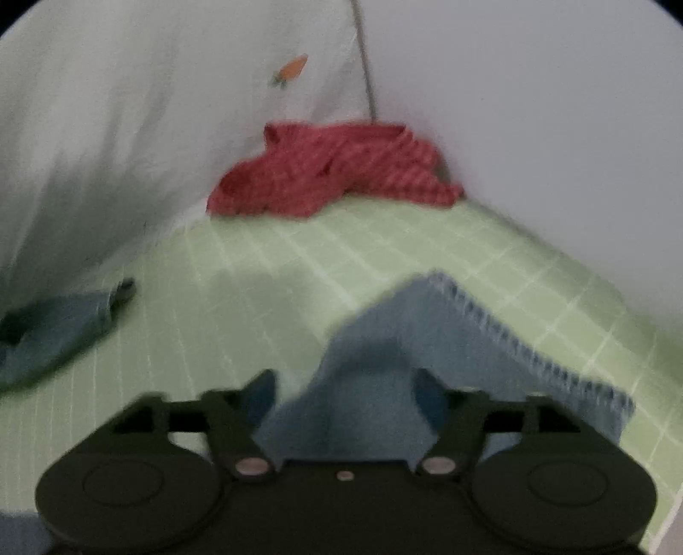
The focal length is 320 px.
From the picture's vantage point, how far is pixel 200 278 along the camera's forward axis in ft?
1.07

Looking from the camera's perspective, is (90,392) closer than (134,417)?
No

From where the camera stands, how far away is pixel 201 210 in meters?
0.45

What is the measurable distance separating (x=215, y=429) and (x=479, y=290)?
9.70 inches

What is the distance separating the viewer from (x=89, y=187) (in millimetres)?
315

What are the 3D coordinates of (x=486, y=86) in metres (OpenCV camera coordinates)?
(0.162, -0.243, 0.285)

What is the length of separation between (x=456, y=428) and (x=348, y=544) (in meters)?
0.04

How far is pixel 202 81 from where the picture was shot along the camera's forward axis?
346 mm

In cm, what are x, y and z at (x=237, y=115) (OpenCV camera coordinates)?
(-16.9, -27.3, 40.7)

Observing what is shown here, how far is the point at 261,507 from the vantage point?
0.04 m

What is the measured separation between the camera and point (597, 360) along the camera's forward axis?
0.615 feet

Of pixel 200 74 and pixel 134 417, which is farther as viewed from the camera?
pixel 200 74

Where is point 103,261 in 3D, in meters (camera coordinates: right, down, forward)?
(-0.384, -0.052, 0.385)

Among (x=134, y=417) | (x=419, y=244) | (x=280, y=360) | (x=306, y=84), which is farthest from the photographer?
(x=306, y=84)

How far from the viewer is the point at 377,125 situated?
378 millimetres

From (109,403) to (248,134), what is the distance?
0.42 meters

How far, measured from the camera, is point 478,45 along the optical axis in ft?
0.84

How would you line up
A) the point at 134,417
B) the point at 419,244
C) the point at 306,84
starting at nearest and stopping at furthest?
the point at 134,417 → the point at 419,244 → the point at 306,84

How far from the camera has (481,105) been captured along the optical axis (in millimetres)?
307

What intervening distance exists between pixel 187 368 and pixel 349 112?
478 millimetres

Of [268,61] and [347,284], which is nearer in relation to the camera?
[347,284]

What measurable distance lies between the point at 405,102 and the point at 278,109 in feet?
0.66

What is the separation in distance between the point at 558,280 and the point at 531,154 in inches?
5.65
